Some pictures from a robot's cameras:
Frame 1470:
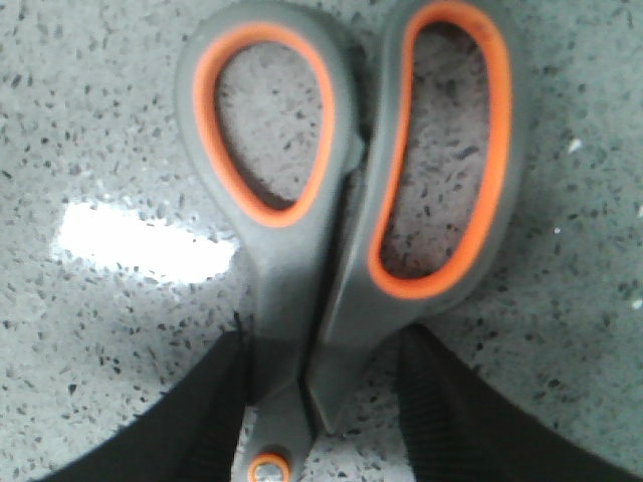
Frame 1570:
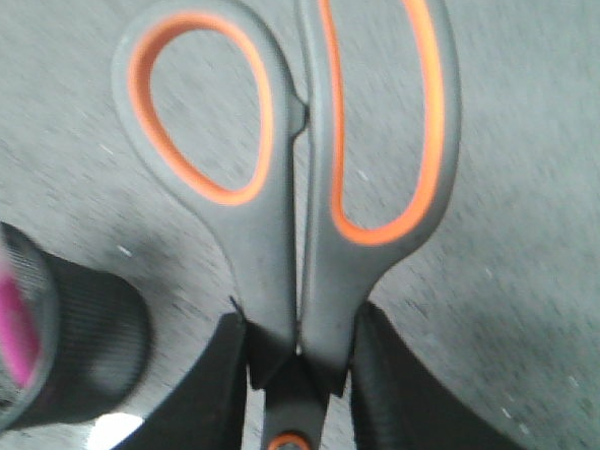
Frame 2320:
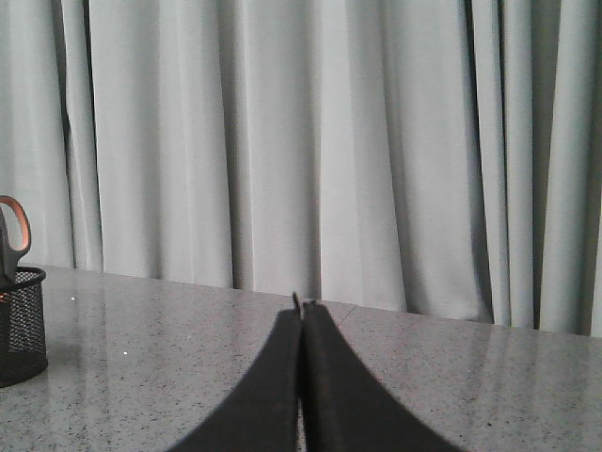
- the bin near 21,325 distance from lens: 448 millimetres
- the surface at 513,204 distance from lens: 622 millimetres
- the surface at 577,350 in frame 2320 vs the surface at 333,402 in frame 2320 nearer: The surface at 333,402 in frame 2320
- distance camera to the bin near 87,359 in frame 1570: 225 millimetres
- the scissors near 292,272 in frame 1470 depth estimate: 110 millimetres
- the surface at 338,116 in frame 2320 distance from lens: 674 millimetres
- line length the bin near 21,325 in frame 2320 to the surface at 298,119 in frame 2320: 462 millimetres
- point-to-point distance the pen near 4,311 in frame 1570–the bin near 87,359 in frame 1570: 46 millimetres
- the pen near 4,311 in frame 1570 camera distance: 192 millimetres
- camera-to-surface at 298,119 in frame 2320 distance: 726 millimetres
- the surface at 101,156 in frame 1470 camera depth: 117 millimetres
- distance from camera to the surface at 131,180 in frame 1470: 118 millimetres
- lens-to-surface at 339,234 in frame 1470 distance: 111 millimetres
